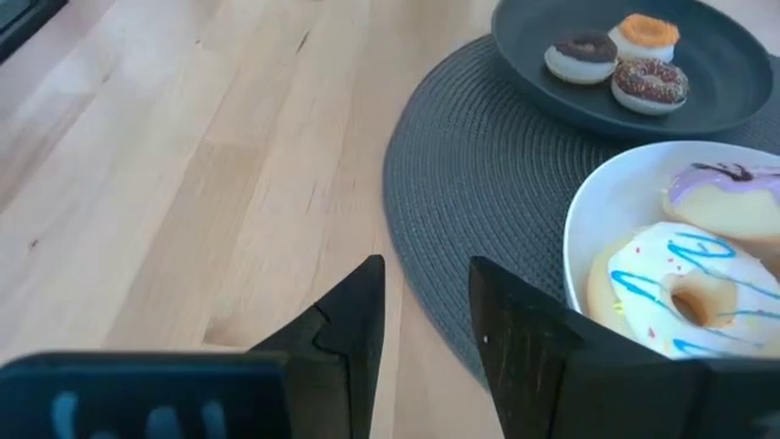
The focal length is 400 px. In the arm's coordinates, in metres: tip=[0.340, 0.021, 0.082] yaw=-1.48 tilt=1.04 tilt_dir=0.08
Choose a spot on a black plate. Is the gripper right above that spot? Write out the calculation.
Black plate: at (722, 59)
Going straight down, the gripper lands at: (409, 383)
Offset right in the picture ≈ 0.236 m
Offset up in the picture ≈ 0.221 m
Picture right, in the arm's axes = (cos(yaw), sin(yaw)) = (cos(-1.48), sin(-1.48)) = (0.091, -0.996)
Picture up, in the arm's axes = (-sin(yaw), cos(yaw)) = (0.996, 0.091)
Move = offset right × picture right + offset up × picture up = 0.236 × (0.091, -0.996) + 0.221 × (0.996, 0.091) = (0.242, -0.215) m
New position = tip + move = (0.340, 0.021) + (0.242, -0.215) = (0.582, -0.194) m
Length of the move = √(0.242² + (-0.215)²) = 0.324 m
Lined up (within 0.02 m)? 0.324 ≥ 0.02, so no
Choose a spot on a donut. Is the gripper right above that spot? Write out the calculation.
Donut: at (580, 59)
Going straight down, the gripper lands at: (409, 383)
Offset right in the picture ≈ 0.123 m
Offset up in the picture ≈ 0.205 m
Picture right, in the arm's axes = (cos(yaw), sin(yaw)) = (cos(-1.48), sin(-1.48)) = (0.091, -0.996)
Picture up, in the arm's axes = (-sin(yaw), cos(yaw)) = (0.996, 0.091)
Move = offset right × picture right + offset up × picture up = 0.123 × (0.091, -0.996) + 0.205 × (0.996, 0.091) = (0.215, -0.104) m
New position = tip + move = (0.340, 0.021) + (0.215, -0.104) = (0.555, -0.083) m
Length of the move = √(0.215² + (-0.104)²) = 0.239 m
Lined up (within 0.02 m)? 0.239 ≥ 0.02, so no
